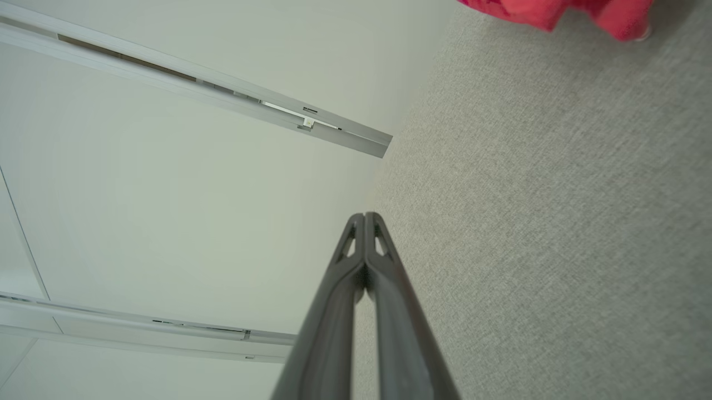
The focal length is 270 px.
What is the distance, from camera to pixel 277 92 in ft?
2.161

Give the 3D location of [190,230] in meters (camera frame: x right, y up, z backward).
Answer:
(-0.534, -0.108, -0.877)

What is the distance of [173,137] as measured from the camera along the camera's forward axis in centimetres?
70.1

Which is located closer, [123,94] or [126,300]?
[123,94]

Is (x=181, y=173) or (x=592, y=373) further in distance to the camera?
(x=181, y=173)

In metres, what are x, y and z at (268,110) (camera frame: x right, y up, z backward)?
(-0.219, 0.218, -0.686)

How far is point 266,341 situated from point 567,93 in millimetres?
1413

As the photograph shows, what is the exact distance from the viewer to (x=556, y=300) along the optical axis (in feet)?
0.452

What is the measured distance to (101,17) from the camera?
539 millimetres

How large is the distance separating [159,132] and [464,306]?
2.633 feet

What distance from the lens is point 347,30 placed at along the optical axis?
23.48 inches

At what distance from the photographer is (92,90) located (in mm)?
615

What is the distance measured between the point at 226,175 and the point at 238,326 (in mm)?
761

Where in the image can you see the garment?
(555, 10)

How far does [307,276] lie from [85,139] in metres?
0.777

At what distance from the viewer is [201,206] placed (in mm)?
829

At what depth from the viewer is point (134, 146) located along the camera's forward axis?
0.704 meters

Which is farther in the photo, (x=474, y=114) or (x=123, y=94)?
(x=123, y=94)
